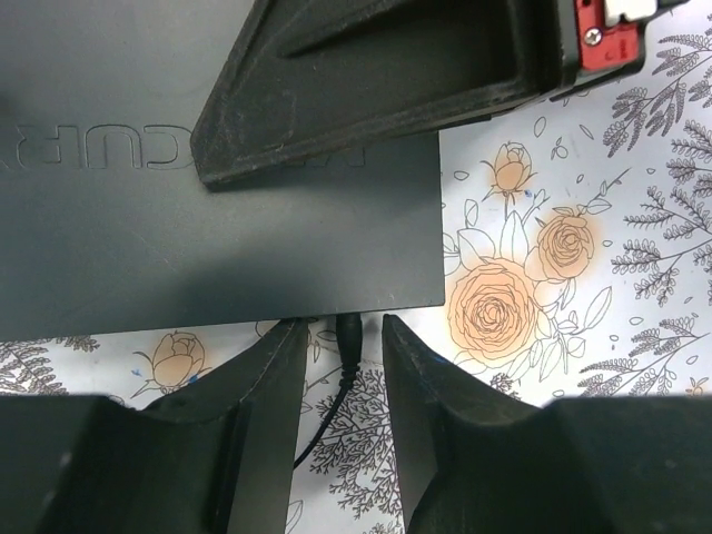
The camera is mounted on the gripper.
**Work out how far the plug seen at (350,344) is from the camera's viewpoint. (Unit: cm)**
About 14.3 cm

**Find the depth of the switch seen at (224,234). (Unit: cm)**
About 12.0 cm

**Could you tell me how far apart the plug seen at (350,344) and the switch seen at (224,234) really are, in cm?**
About 5.4 cm

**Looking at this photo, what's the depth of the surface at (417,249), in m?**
About 0.133 m

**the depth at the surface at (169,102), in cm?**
About 11.6 cm

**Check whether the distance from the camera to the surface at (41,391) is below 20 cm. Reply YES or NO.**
YES

